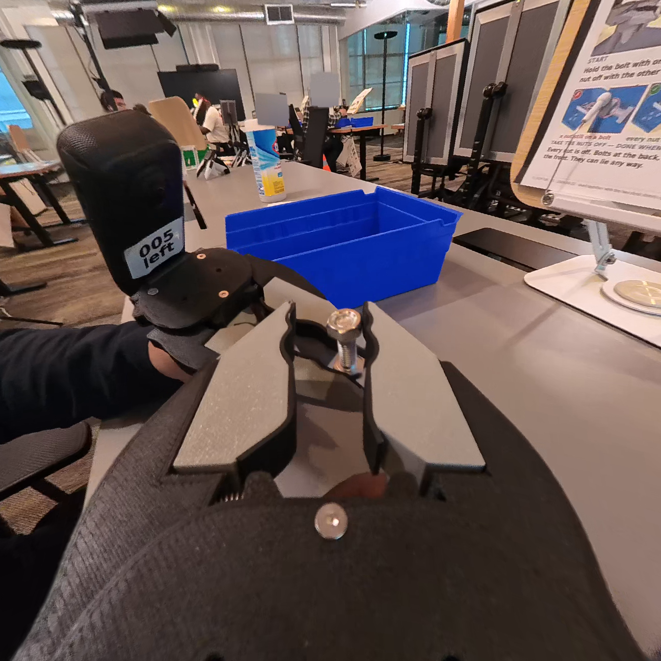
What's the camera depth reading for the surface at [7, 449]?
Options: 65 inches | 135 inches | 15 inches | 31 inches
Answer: 15 inches
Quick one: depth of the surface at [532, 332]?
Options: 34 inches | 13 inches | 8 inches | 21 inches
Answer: 13 inches
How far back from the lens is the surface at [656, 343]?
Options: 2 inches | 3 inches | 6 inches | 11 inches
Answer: 11 inches
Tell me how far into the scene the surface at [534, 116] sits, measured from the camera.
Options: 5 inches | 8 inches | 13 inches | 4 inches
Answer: 13 inches
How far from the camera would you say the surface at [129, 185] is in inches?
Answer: 5 inches
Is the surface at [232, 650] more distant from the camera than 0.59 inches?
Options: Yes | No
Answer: Yes
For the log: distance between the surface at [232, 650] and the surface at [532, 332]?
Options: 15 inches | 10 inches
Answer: 15 inches
